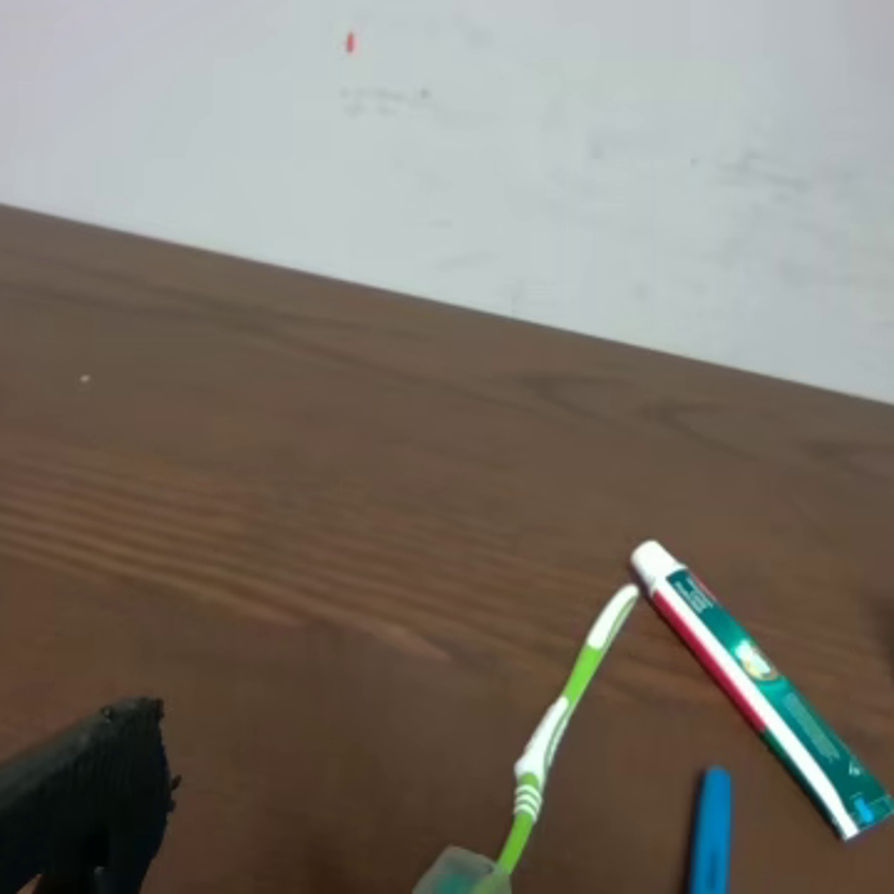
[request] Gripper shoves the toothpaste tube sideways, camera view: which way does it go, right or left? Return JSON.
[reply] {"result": "right"}
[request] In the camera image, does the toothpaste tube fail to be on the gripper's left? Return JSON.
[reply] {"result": "yes"}
